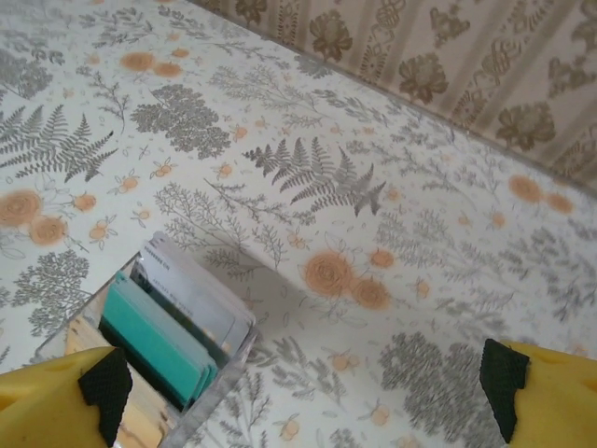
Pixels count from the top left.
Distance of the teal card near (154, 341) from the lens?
22.8 centimetres
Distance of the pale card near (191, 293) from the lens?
23.8 centimetres
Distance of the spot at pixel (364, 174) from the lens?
40.3 centimetres
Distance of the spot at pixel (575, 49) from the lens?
36.4 centimetres
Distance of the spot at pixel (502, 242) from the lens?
37.6 centimetres
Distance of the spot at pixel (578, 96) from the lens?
39.0 centimetres
